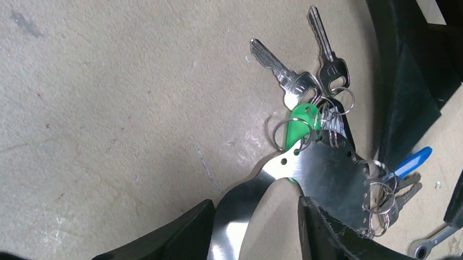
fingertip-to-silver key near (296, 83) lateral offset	22 mm right.
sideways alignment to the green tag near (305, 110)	28 mm right.
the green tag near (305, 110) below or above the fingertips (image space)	Above.
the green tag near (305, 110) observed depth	167 mm.
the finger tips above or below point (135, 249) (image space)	Above.
